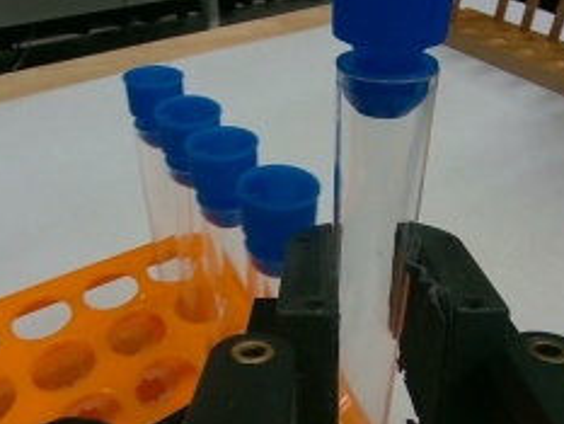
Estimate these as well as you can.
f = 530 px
Jaw opening for the blue cap at (279, 187) (inches)?
0.6 in
how far away is the blue cap at (279, 187) from the camera in this shot
Measure in inches.
4.2 in
how far between the test tube at (153, 83) and the blue cap at (279, 187)
Measure in inches.
2.5 in
